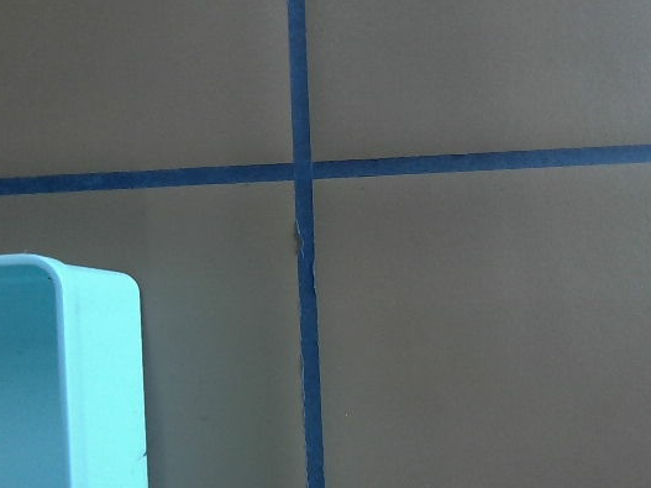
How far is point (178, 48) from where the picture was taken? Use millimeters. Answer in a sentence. The distance from the camera to point (178, 48) is 336 mm.
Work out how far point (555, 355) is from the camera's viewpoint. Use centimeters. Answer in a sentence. The distance from the camera to point (555, 355) is 31.9 cm.
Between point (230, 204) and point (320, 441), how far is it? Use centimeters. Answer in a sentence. A string stretched from point (320, 441) to point (230, 204) would measure 14.6 cm.
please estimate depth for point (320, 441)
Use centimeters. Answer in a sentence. Relative to the camera, point (320, 441) sits at a depth of 32.5 cm.
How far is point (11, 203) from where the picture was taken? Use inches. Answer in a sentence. Point (11, 203) has a depth from the camera of 13.3 in.
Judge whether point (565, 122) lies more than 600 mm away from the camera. no
